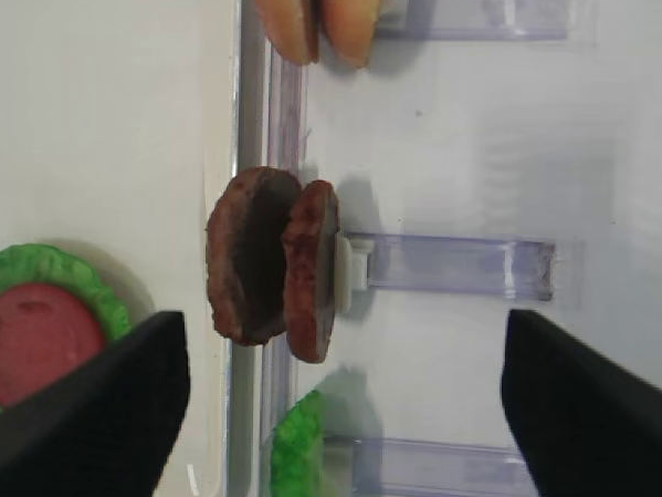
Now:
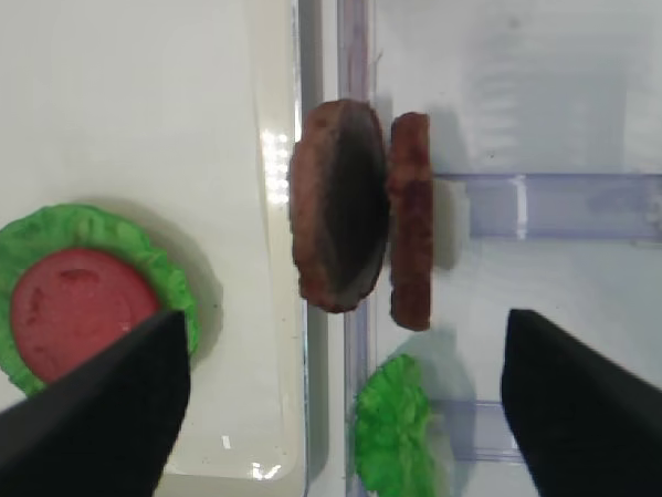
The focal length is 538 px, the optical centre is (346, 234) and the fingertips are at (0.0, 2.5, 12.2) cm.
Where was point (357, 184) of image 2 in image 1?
[272, 237]
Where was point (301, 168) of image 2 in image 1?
[217, 221]
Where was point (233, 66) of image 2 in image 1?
[186, 136]
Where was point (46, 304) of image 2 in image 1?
[5, 332]
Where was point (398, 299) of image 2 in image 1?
[290, 332]
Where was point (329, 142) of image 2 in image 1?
[244, 200]
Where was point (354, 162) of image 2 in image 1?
[266, 218]
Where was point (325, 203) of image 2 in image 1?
[235, 250]
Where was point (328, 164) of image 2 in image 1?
[241, 218]
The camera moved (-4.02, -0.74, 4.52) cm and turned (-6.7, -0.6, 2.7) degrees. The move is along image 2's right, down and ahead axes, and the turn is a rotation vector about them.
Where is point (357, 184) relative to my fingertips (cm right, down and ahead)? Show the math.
Match in image 1: (272, 237)
Lens distortion: small
Without the rotation = (272, 237) rotated by (6.7, 0.6, -2.7) degrees = (276, 177)
Disparity in x = 276 - 357 = -81 px
Pixels from centre = 276 - 346 = -70 px
Depth = (focal length · move right - pixels from centre · move ahead) / disparity = (538 · (-4.02) - (-70) · 4.52) / (-81) = (-2162.76 - (-316.4)) / (-81) = -1846.36 / (-81) = 22.8 cm
Right of the camera = (x - centre x) · depth / focal length = (357 - 346) · 22.8 / 538 = 0.5 cm
Down from the camera = (y - centre y) · depth / focal length = (184 - 234) · 22.8 / 538 = -2.1 cm
Offset = (right, down, depth) - fingertips = (0.5, -2.1, 22.8) - (0.0, 2.5, 12.2) = (0.5, -4.6, 10.6) cm
Between the fingers? no
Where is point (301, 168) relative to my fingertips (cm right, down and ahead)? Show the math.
Match in image 1: (217, 221)
Lens distortion: small
Without the rotation = (217, 221) rotated by (6.7, 0.6, -2.7) degrees = (220, 164)
Disparity in x = 220 - 301 = -81 px
Pixels from centre = 220 - 346 = -126 px
Depth = (focal length · move right - pixels from centre · move ahead) / disparity = (538 · (-4.02) - (-126) · 4.52) / (-81) = (-2162.76 - (-569.52)) / (-81) = -1593.24 / (-81) = 19.7 cm
Right of the camera = (x - centre x) · depth / focal length = (301 - 346) · 19.7 / 538 = -1.6 cm
Down from the camera = (y - centre y) · depth / focal length = (168 - 234) · 19.7 / 538 = -2.4 cm
Offset = (right, down, depth) - fingertips = (-1.6, -2.4, 19.7) - (0.0, 2.5, 12.2) = (-1.6, -4.9, 7.5) cm
Between the fingers? no
